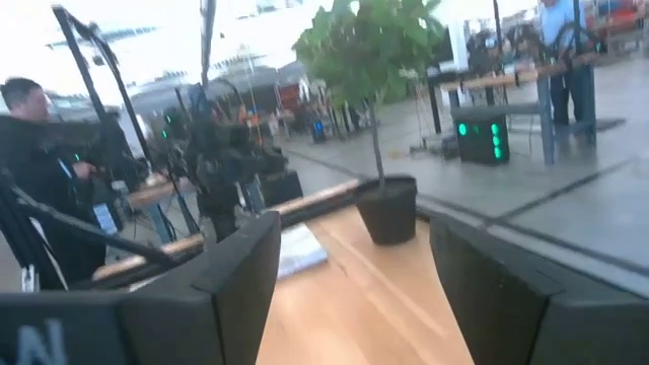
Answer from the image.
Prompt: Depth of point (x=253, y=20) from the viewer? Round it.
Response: 13 ft

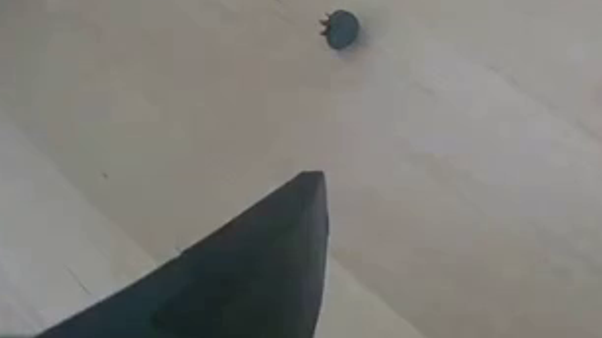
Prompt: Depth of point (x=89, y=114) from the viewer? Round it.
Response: 1 ft

